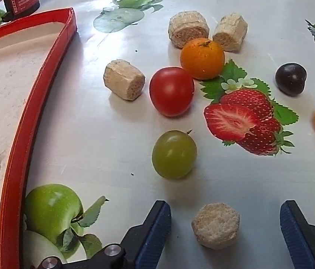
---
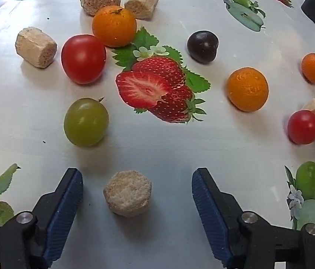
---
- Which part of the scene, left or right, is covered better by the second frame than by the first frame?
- Right.
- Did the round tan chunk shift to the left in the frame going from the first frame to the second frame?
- Yes.
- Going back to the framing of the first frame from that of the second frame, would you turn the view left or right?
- Left.
